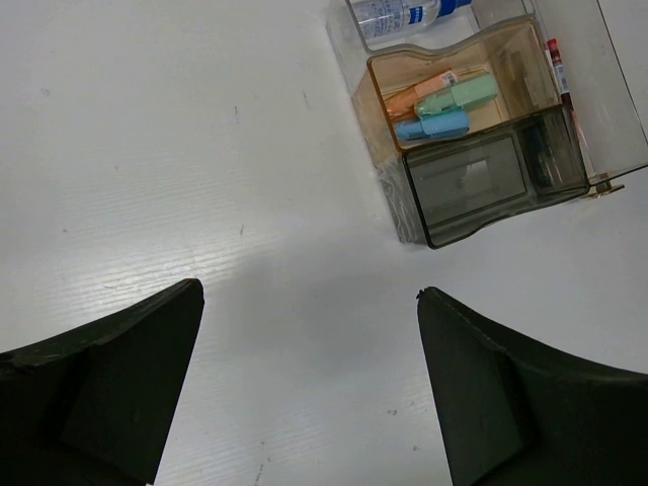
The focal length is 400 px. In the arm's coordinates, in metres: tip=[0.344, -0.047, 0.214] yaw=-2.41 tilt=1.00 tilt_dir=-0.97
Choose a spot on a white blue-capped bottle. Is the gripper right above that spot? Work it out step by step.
White blue-capped bottle: at (383, 19)
Spot straight below the gripper: (273, 290)
Offset right in the image ≈ 0.088 m
Offset up in the image ≈ 0.239 m
Image right, in the arm's axes = (cos(yaw), sin(yaw)) = (cos(-2.41), sin(-2.41)) = (-0.744, -0.668)
Image up, in the arm's axes = (-sin(yaw), cos(yaw)) = (0.668, -0.744)
Move = offset right * image right + offset up * image up = 0.088 * (-0.744, -0.668) + 0.239 * (0.668, -0.744) = (0.094, -0.237) m
Goal = tip + move = (0.344, -0.047) + (0.094, -0.237) = (0.438, -0.284) m
Distance to move = sqrt(0.094^2 + (-0.237)^2) = 0.255 m
Lined up (within 0.02 m)? 0.255 >= 0.02, so no
